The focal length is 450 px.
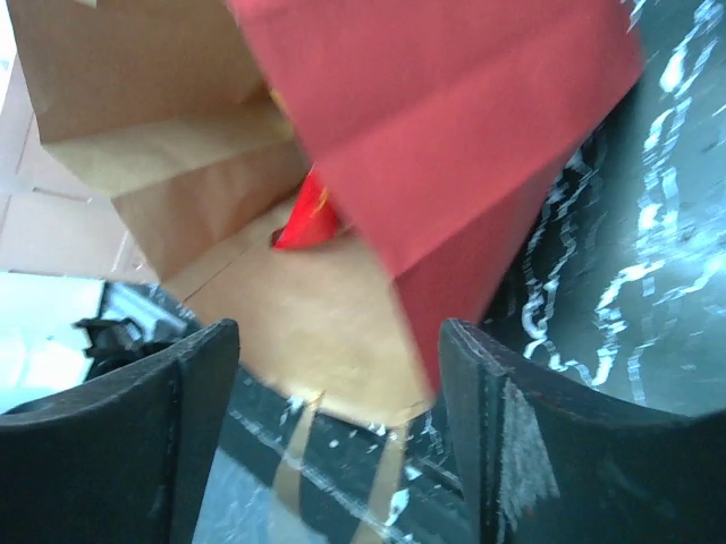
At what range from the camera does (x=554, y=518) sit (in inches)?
2.91

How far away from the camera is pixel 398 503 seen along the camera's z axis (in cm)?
40.0

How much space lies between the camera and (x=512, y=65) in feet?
0.736

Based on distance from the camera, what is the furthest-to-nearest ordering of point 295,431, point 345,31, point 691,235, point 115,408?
point 295,431
point 691,235
point 345,31
point 115,408

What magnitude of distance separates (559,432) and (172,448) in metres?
0.078

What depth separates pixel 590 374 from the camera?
31.5 cm

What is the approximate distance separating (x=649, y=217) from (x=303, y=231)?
0.271 m

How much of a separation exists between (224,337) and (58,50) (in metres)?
0.254

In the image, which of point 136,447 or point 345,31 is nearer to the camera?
point 136,447

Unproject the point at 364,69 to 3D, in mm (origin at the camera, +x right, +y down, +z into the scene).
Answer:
(0, -88, 189)

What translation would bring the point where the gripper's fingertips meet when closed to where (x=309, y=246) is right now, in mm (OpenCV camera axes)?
(-44, -45, 276)

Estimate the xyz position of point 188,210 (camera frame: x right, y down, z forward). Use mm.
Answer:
(-152, -57, 387)

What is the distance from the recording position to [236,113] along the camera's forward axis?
0.429 metres

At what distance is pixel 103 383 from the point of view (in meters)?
0.088

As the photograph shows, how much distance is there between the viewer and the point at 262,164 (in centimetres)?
43.3

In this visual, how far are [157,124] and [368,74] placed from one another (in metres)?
0.258

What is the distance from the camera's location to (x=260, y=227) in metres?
0.445

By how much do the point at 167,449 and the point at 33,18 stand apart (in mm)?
279

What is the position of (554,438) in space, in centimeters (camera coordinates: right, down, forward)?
(3.0, 2.6, 7.1)

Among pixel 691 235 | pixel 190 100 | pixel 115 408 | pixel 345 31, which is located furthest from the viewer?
pixel 190 100

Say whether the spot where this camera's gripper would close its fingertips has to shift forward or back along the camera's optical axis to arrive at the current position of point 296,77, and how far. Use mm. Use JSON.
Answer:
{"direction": "forward", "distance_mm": 35}

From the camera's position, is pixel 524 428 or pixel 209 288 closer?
pixel 524 428

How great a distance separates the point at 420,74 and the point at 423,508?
1.140 feet

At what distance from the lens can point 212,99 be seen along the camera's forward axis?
0.400 m

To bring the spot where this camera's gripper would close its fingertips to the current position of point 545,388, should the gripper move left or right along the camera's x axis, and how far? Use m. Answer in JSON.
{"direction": "right", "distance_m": 0.043}

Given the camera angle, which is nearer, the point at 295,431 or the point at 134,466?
the point at 134,466

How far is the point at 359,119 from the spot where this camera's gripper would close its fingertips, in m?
0.096
